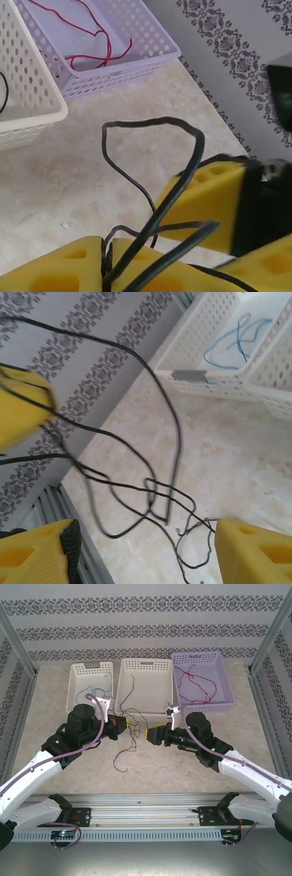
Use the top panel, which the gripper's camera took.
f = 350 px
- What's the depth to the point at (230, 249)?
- ~22.0cm
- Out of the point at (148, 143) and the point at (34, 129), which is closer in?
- the point at (34, 129)
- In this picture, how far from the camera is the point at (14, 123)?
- ~31.7cm
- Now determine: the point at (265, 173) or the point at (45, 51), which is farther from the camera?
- the point at (45, 51)
